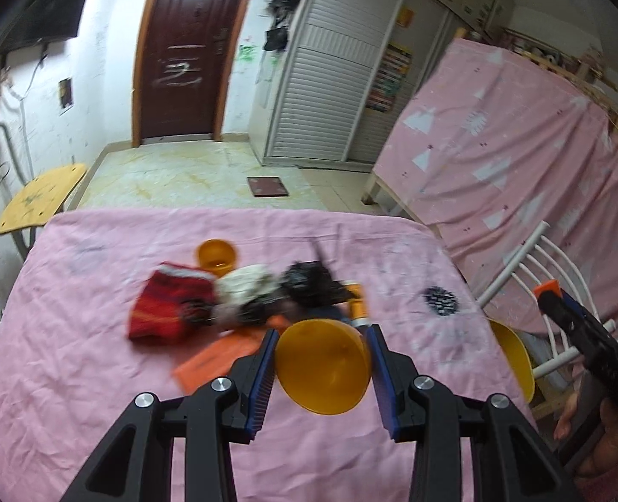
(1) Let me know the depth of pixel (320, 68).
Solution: Around 1.612 meters.
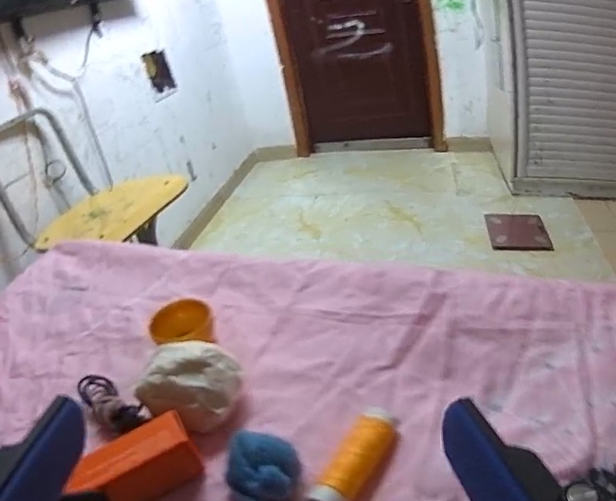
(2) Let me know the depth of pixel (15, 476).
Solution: Around 0.063 meters.
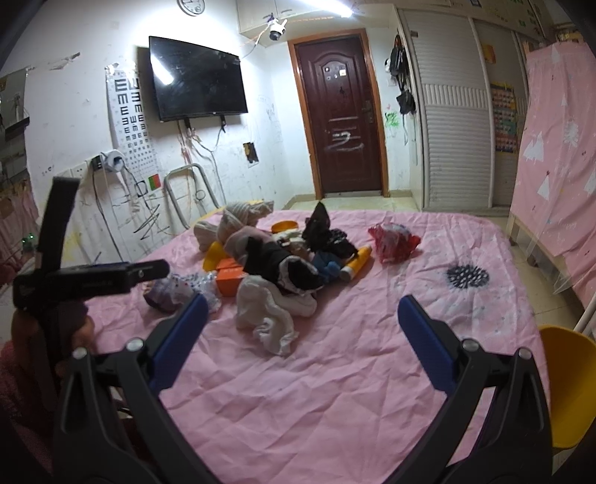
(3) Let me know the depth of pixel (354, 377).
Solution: Around 0.135 meters.
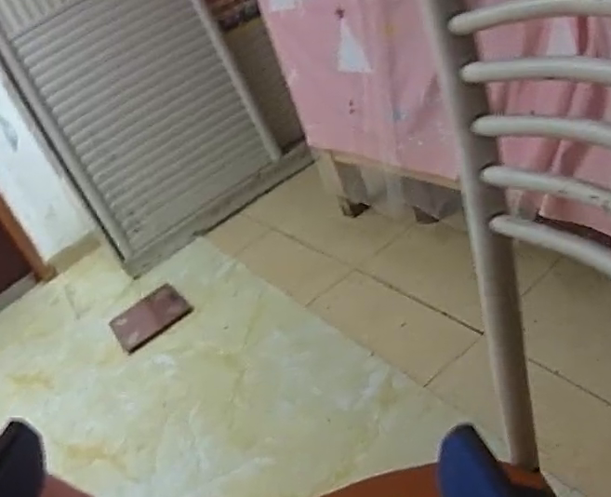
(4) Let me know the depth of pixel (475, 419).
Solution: Around 1.046 meters.
